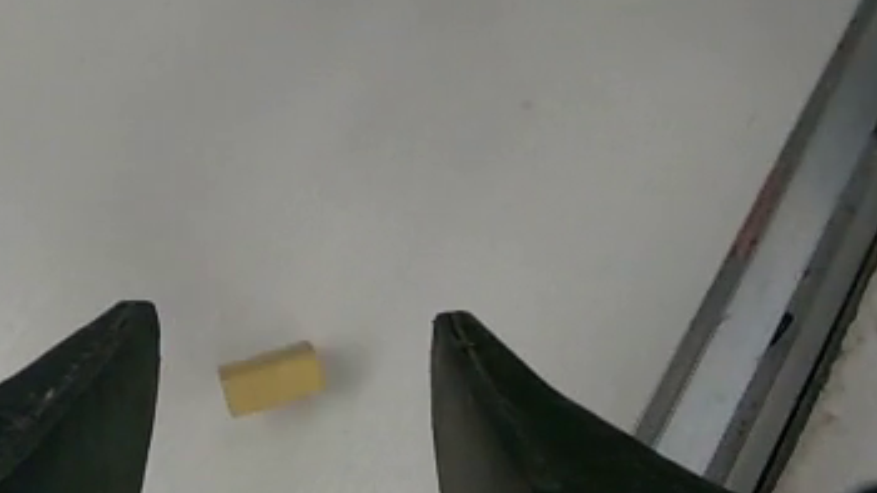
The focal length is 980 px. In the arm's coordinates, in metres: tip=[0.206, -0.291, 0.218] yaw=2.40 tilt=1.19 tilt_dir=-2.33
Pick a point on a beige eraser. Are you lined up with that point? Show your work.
Beige eraser: at (281, 376)
Going straight down, the gripper lands at: (280, 437)
Error right in the picture ~ 0.000 m
Error up in the picture ~ 0.015 m
Picture right, in the arm's axes = (cos(yaw), sin(yaw)) = (cos(2.40), sin(2.40)) = (-0.737, 0.675)
Picture up, in the arm's axes = (-sin(yaw), cos(yaw)) = (-0.675, -0.737)
Move = error right * picture right + error up * picture up = 0.000 * (-0.737, 0.675) + 0.015 * (-0.675, -0.737) = (-0.010, -0.011) m
New position = tip + move = (0.206, -0.291) + (-0.010, -0.011) = (0.196, -0.302) m
Length of the move = sqrt((-0.010)**2 + (-0.011)**2) = 0.015 m
Lined up (within 0.02 m)? 0.015 < 0.02, so yes
